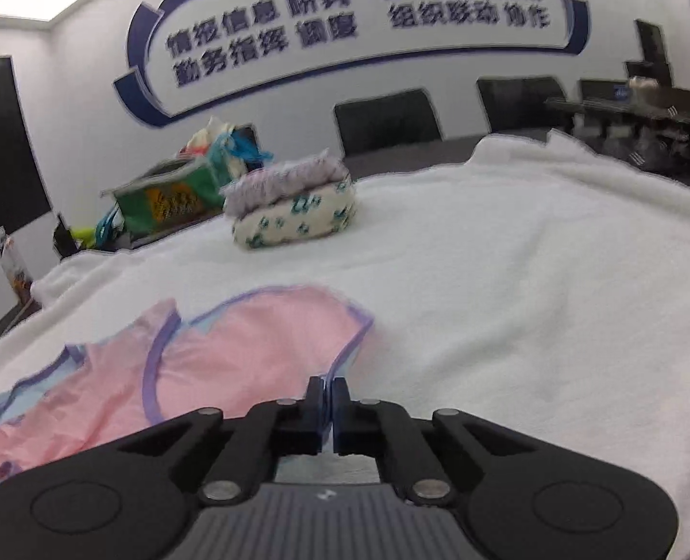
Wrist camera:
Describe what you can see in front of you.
A pink cloth with purple and blue edging lies on a large white-covered surface, with two bundles of fabric stacked further back, a green bag beyond them, and black chairs below a wall sign with Chinese writing.
How do the spot at pixel (565, 409) and the towel at (522, 285) compare, which is closer to the camera?
spot at pixel (565, 409)
Is the green bag at (171, 194) more remote from the camera than the spot at pixel (499, 273)? True or false?
True
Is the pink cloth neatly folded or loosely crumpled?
Loosely crumpled
